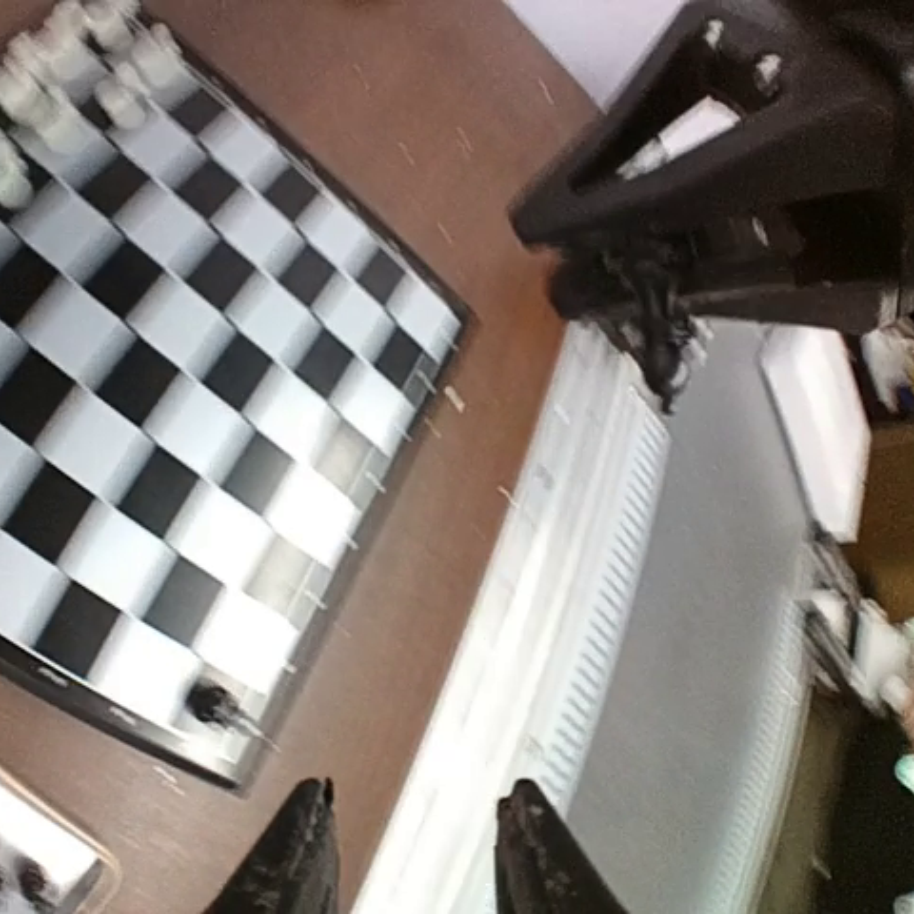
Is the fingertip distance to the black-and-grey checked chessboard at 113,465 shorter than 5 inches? no
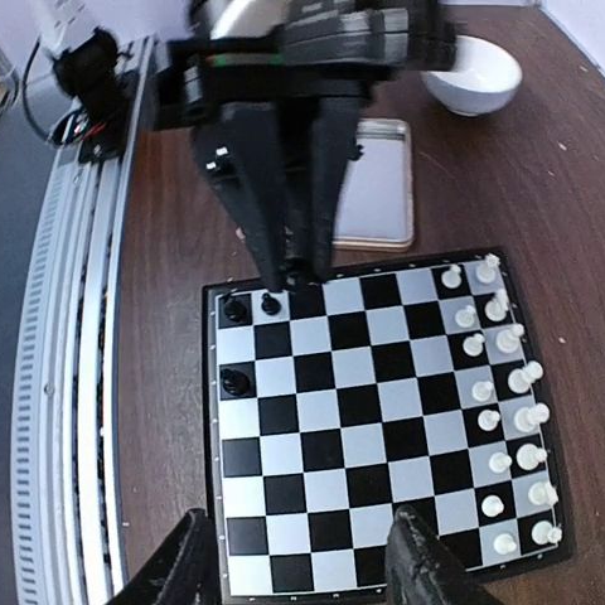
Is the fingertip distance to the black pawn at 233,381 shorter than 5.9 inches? no
